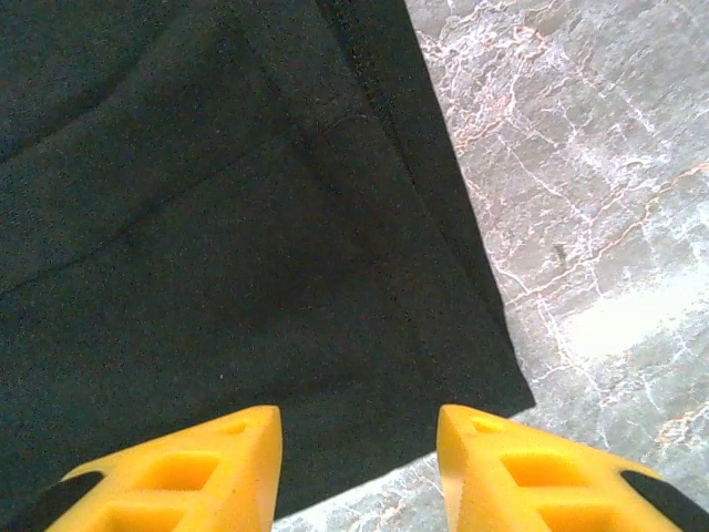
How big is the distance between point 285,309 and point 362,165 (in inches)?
2.02

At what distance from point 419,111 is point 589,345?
0.097m

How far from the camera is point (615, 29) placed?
134 millimetres

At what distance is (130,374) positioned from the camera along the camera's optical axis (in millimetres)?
137

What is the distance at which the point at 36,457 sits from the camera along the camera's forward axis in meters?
0.138

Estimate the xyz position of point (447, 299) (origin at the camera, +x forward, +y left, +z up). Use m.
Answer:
(0.141, -0.028, -0.012)

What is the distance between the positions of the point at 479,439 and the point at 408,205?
0.079 meters

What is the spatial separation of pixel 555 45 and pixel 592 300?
8.3 centimetres

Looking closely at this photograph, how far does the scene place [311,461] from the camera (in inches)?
5.75

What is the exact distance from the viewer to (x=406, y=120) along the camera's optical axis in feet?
0.434

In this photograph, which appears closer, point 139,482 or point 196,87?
point 139,482

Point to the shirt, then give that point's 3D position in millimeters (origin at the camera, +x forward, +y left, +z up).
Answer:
[199, 200], at (131, 48, 19)

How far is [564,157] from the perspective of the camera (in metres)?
0.138

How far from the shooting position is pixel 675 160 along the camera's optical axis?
0.461 ft

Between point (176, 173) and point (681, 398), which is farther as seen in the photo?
point (681, 398)

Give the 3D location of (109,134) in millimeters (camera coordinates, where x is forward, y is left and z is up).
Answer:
(127, 74, 38)

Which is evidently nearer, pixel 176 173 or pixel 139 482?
pixel 139 482

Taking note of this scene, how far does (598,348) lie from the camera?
14.8 cm
